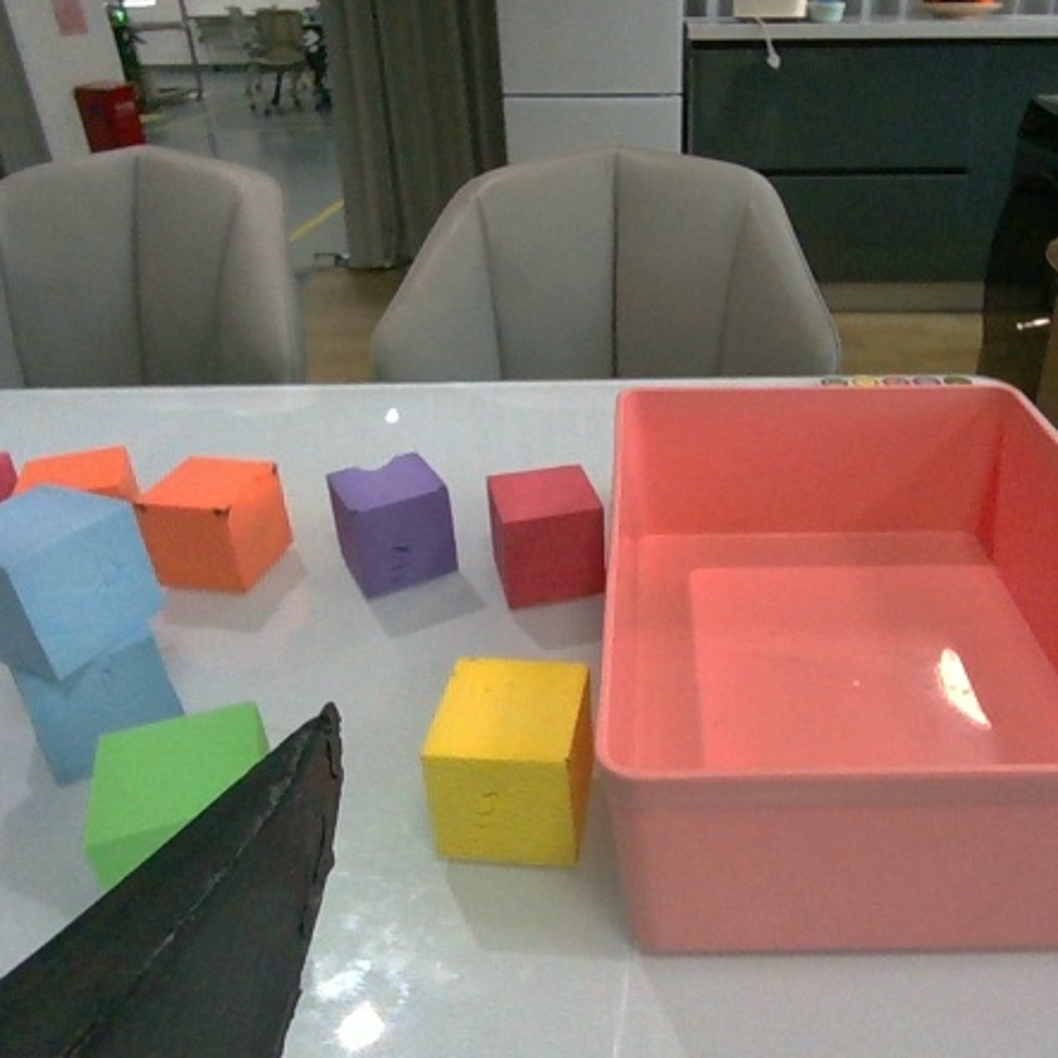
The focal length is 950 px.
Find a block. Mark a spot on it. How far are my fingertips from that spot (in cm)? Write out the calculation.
Where the fingertips would meet: at (695, 729), depth ~ 10.0 cm
Block: at (509, 741), depth ~ 38.1 cm
Ahead = object depth - fingertip depth = 38.1 - 10.0 = 28.1 cm
Right of the fingertips ~ -5.2 cm
Down from the fingertips ~ 6.8 cm
Distance = sqrt(ahead**2 + right**2 + down**2) = sqrt(28.1**2 + (-5.2)**2 + 6.8**2) = 29.4 cm
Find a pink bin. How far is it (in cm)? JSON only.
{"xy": [892, 629], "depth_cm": 54.4}
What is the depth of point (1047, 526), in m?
0.527
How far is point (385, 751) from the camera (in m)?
0.470
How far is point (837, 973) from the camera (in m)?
0.361
